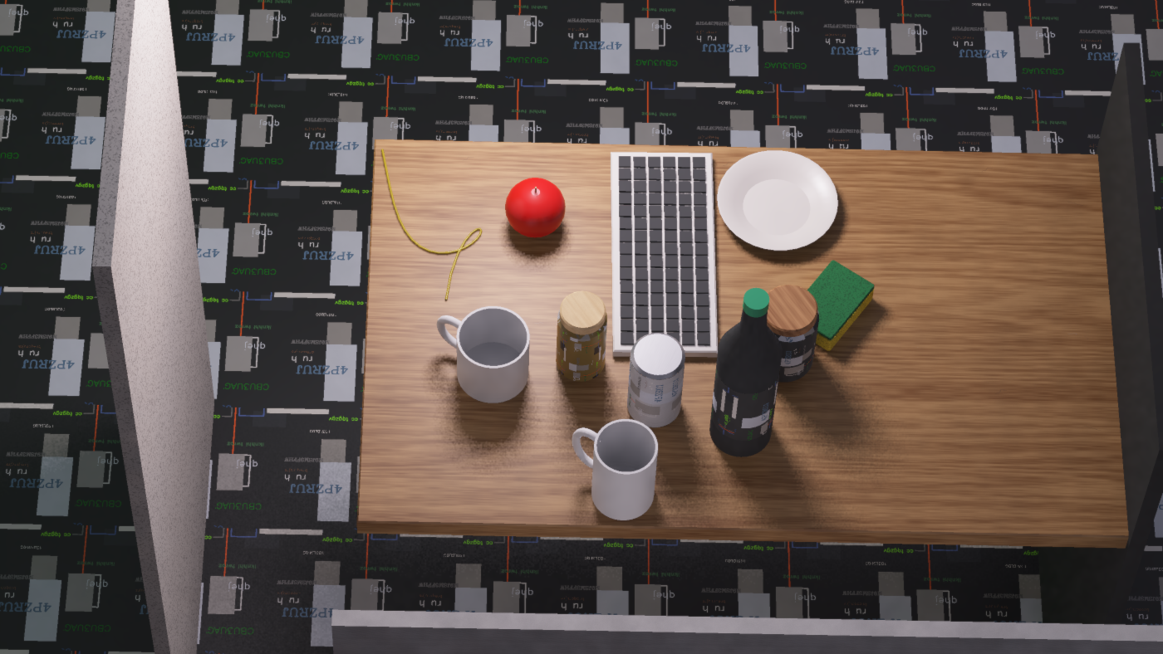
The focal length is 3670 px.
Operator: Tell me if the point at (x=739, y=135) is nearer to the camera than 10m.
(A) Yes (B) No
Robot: A
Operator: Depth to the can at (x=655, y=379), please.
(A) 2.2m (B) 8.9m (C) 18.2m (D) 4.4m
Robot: D
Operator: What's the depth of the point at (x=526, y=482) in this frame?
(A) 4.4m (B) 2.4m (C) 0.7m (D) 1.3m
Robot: A
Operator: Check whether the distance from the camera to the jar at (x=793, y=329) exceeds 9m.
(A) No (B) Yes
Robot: A
